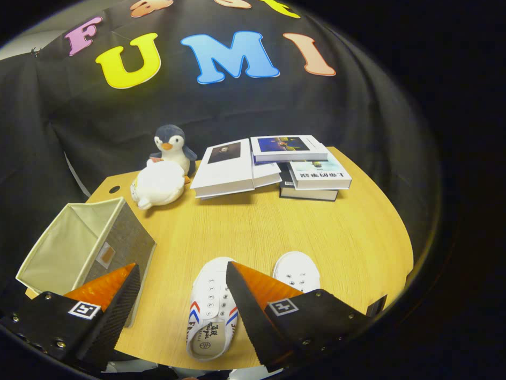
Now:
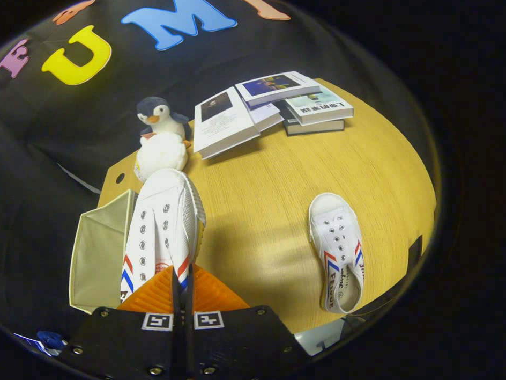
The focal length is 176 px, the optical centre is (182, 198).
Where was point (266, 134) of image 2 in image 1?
[261, 191]
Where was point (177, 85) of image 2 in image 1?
[200, 122]
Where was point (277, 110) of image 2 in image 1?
[278, 171]
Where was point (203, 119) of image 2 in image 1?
[209, 161]
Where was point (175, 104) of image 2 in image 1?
[191, 139]
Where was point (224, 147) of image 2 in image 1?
[218, 192]
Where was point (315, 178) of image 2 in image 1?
[291, 238]
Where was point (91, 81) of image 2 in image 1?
[129, 90]
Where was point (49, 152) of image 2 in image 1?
[62, 139]
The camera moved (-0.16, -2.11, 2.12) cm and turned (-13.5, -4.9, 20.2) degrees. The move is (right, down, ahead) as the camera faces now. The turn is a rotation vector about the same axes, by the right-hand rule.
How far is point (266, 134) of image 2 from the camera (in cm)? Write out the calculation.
Same point in image 1: (261, 191)
Lens distortion: too large to triangulate
Depth by eye ≈ 40.0 cm
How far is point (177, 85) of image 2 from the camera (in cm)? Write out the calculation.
Same point in image 1: (200, 122)
Lens distortion: too large to triangulate
Depth by eye ≈ 57.2 cm
